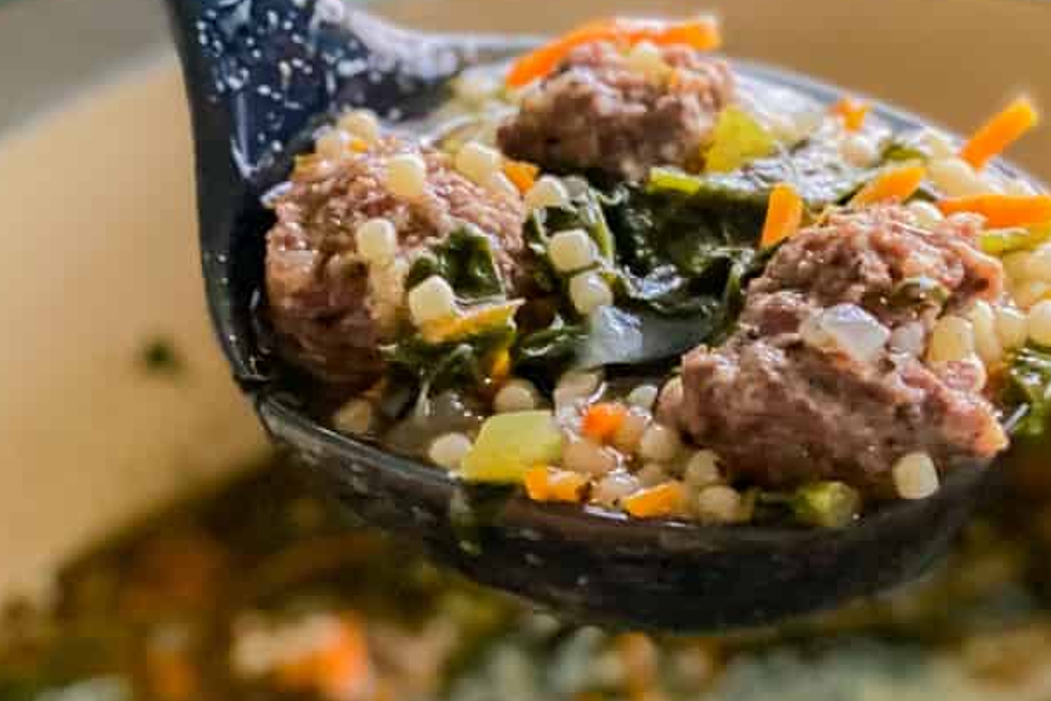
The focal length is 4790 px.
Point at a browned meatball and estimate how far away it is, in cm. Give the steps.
Location: (846, 356)
Opposite edges: (713, 451), (984, 254)
Apparent span = √((984 − 713)² + (451 − 254)²) = 335 px
Actual span ≈ 3.9 cm
Distance = focal length × actual span ÷ apparent span = 4790 × 3.9 ÷ 335 = 55.8 cm
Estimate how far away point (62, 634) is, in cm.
72.0
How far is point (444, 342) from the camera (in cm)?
56.6
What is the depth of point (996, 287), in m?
0.567
